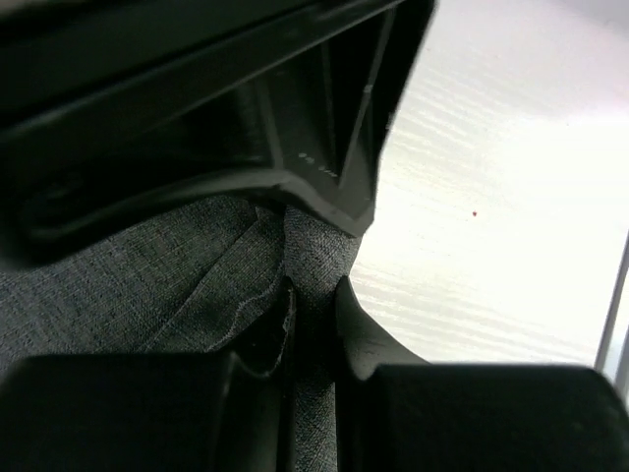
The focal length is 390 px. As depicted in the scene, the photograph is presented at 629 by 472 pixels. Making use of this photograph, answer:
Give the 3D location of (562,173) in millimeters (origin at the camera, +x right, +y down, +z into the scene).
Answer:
(125, -32, 195)

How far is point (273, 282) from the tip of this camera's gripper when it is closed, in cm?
1.9

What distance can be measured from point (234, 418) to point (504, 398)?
0.030 metres

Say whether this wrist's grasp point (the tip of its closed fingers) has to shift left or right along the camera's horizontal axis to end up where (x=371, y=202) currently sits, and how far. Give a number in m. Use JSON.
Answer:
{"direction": "right", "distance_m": 0.020}

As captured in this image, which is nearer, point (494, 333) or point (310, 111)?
point (310, 111)

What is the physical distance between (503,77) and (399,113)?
0.059 metres

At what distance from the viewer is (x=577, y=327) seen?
196 mm

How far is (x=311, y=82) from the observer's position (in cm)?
7.8

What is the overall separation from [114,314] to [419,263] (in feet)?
0.423

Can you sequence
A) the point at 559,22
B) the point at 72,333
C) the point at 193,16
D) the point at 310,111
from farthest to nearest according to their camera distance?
the point at 559,22, the point at 72,333, the point at 310,111, the point at 193,16

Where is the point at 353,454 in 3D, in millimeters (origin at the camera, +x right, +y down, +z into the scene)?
(6, 37, 66)

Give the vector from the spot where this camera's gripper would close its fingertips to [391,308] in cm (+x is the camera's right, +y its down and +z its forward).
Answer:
(3.5, 1.3, 2.4)

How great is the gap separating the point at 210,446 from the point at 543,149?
208mm

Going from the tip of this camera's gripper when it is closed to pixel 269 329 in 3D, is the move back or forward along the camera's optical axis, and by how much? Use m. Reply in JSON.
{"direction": "back", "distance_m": 0.052}

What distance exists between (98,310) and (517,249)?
0.187 metres

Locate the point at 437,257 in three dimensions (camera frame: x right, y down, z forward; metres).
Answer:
(0.056, 0.009, 0.179)

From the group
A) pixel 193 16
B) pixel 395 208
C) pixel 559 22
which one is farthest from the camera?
pixel 559 22

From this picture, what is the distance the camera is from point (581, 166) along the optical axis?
0.647ft

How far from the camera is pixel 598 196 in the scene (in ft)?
0.655

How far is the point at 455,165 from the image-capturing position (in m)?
0.181

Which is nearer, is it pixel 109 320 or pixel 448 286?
pixel 109 320

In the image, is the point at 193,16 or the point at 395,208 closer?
the point at 193,16

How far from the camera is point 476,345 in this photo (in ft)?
0.600

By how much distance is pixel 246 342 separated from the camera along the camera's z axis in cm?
8.9

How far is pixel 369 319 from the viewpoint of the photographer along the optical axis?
106 millimetres

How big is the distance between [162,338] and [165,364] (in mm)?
130

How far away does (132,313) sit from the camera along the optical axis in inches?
5.96
